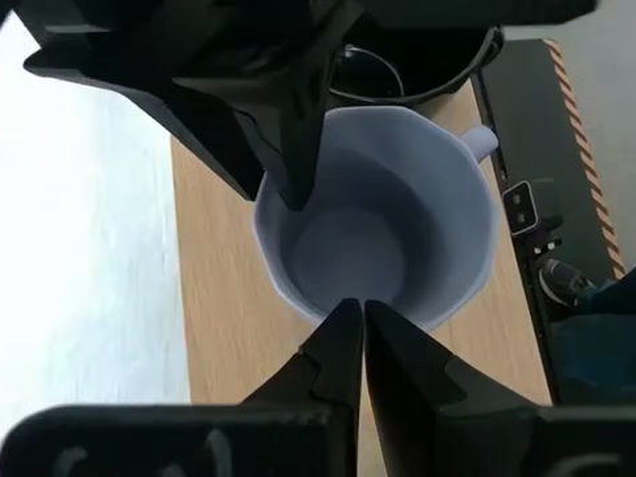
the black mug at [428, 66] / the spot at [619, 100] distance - 147.2 centimetres
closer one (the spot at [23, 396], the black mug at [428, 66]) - the black mug at [428, 66]
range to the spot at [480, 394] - 6.0 centimetres
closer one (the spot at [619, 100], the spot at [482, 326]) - the spot at [482, 326]
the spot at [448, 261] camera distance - 16.6 centimetres
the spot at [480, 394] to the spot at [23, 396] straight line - 41.4 centimetres
